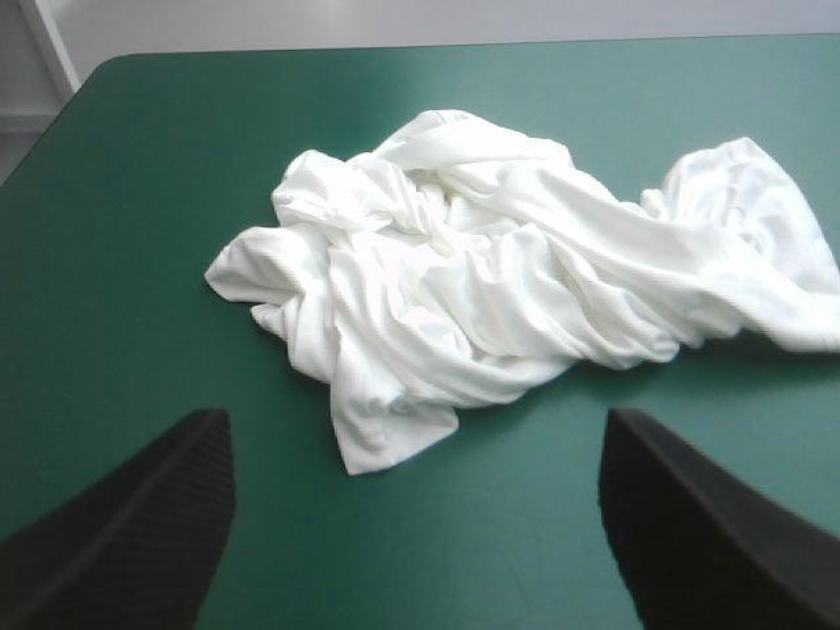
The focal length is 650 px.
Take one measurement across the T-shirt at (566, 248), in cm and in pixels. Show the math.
Physical size ≈ 35.5 cm
Edges: (261, 327), (799, 189)
Apparent size = √((799 - 261)² + (327 - 189)²) = 555 px
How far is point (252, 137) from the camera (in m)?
0.54
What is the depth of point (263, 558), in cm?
28.0
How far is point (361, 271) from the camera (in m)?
0.34
